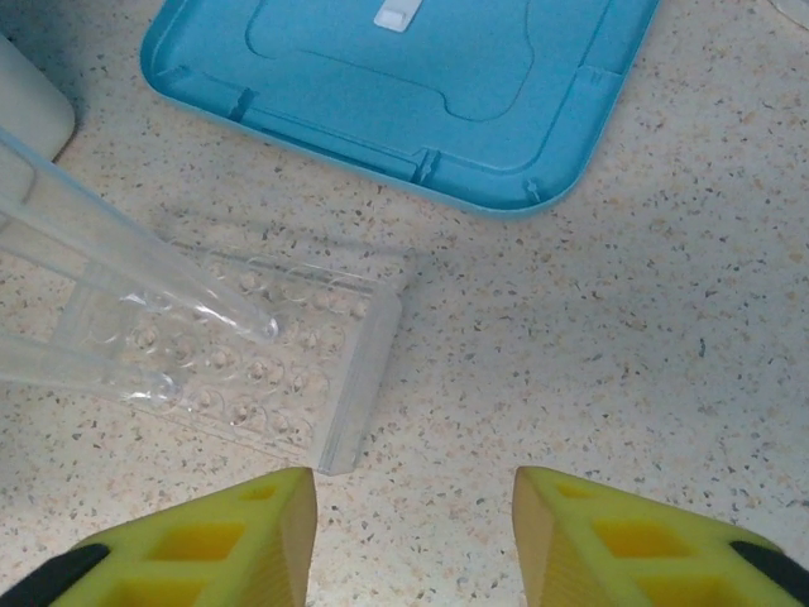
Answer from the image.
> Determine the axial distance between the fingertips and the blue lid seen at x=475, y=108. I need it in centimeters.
19
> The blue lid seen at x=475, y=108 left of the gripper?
no
